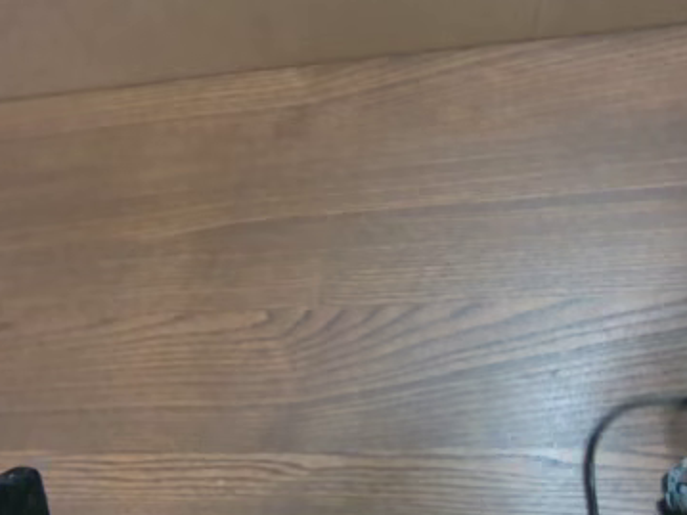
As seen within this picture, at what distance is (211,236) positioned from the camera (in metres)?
0.592

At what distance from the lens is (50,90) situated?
691mm

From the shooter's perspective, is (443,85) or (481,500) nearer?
(481,500)

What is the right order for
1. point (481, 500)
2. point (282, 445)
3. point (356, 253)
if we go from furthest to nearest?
1. point (356, 253)
2. point (282, 445)
3. point (481, 500)

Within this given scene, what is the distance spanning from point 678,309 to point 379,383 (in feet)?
0.811

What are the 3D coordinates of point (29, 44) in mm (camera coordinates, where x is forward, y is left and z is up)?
(624, 307, 207)

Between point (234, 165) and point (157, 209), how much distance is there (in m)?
0.086

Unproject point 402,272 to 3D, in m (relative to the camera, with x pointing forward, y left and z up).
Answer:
(0.542, -0.052, -0.014)

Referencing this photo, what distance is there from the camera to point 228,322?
1.833 feet

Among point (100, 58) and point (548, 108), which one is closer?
point (548, 108)

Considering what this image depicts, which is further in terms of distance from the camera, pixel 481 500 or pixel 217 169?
pixel 217 169

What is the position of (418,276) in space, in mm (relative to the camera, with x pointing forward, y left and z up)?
(539, -65, -17)

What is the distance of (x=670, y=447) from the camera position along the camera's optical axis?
453 millimetres

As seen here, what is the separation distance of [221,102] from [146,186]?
114 millimetres

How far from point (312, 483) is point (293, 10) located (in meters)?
0.412

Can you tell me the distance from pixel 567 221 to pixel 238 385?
1.038 feet

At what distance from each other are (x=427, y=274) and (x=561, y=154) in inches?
6.38

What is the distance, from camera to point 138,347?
1.861 feet

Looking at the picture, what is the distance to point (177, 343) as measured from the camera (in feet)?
1.840

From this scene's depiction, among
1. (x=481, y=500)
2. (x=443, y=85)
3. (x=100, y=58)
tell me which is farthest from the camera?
(x=100, y=58)

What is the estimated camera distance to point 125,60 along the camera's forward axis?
640mm

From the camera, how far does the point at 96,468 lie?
53.5 centimetres

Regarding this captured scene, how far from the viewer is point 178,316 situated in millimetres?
570
